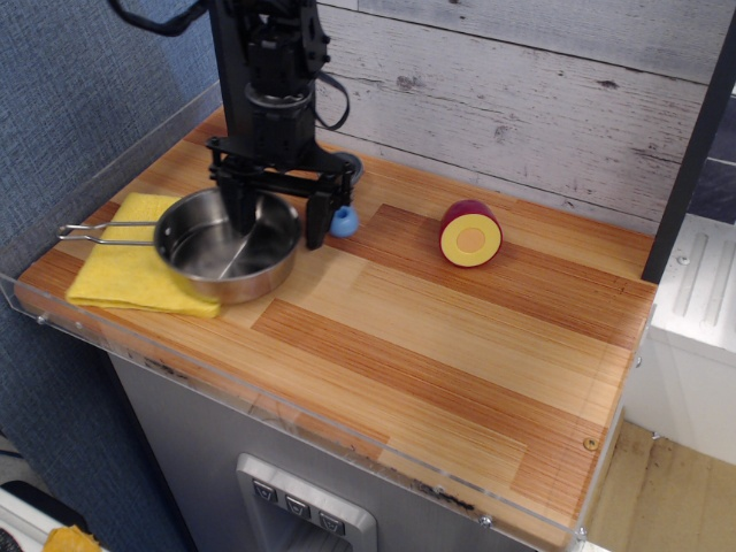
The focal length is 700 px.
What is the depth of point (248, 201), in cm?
50.1
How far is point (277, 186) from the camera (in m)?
0.475
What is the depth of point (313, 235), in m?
0.482
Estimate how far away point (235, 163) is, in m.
0.471
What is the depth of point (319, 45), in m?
0.421
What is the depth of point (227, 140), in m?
0.471
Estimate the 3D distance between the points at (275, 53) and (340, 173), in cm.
8.6
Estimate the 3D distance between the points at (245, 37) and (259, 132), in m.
0.058
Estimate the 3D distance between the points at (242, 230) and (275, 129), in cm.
9.1
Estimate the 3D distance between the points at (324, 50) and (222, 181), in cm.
11.1
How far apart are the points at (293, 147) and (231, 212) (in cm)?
7.4
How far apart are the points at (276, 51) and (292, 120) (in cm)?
4.4
